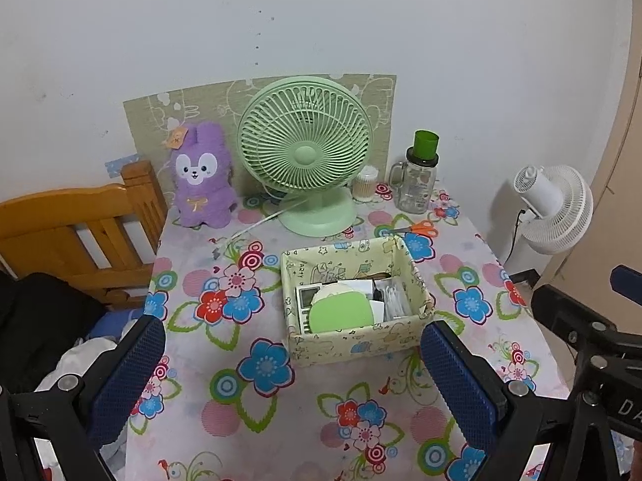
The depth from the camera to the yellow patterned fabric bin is 49.2 cm.
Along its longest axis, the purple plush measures 22.1 cm.
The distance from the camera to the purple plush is 60.4 cm.
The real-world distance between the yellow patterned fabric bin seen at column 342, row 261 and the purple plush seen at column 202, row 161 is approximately 34.4 cm.
